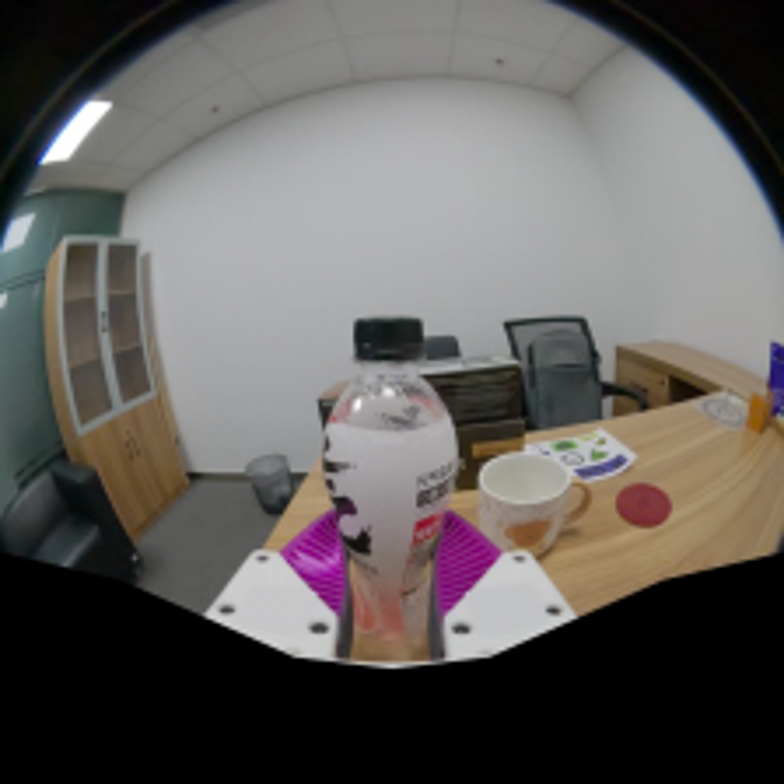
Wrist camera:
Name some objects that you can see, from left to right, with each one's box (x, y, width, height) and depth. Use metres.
1. mesh trash bin: [245, 455, 49, 59], 1.541 m
2. black office chair: [424, 336, 38, 24], 1.330 m
3. white mug: [480, 452, 112, 104], 0.225 m
4. black office chair: [504, 315, 144, 115], 1.038 m
5. white paper sheet: [525, 427, 112, 56], 0.400 m
6. gray backpack: [525, 329, 77, 101], 1.039 m

